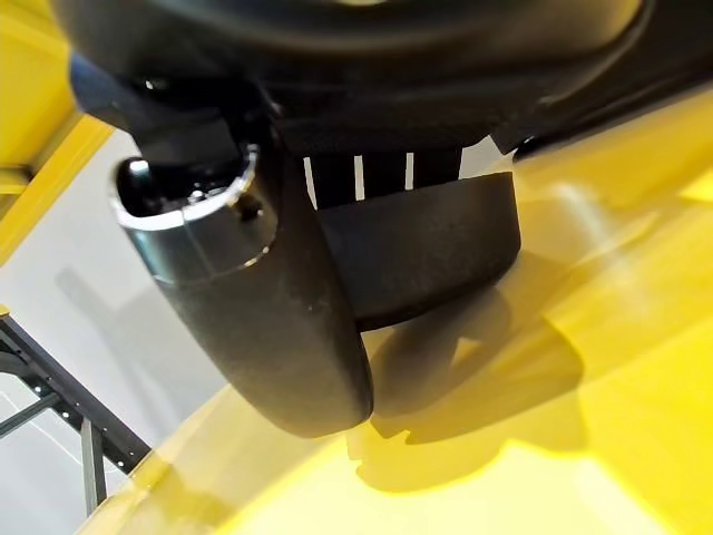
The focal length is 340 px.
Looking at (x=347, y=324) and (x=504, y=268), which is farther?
(x=504, y=268)

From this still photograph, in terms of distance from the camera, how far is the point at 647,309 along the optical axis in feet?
0.27

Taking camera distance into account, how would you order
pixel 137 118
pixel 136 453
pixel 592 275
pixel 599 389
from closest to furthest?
1. pixel 137 118
2. pixel 599 389
3. pixel 592 275
4. pixel 136 453

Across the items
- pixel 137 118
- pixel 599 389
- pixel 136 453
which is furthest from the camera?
pixel 136 453

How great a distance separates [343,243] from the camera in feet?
0.27

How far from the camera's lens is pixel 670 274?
0.09 m

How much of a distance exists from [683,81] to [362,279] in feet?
0.54

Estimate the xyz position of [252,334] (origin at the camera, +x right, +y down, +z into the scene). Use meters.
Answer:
(-0.019, 0.011, 0.063)

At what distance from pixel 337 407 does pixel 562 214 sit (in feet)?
0.39

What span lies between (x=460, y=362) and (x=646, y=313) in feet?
0.16

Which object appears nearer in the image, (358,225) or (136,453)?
(358,225)

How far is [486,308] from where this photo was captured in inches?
4.54

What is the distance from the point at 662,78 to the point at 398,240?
0.16 metres

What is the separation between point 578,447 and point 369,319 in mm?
52

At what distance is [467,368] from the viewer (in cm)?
10.4

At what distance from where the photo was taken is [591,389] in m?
0.07

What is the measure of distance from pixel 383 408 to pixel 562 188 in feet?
0.40

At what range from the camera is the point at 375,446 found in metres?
0.10

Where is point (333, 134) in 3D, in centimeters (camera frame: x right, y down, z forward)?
(-0.4, -2.7, 6.3)

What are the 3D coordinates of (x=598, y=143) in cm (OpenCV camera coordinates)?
(11.6, -6.5, 16.1)

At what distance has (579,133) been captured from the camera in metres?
0.18

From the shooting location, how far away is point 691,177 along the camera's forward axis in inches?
4.30
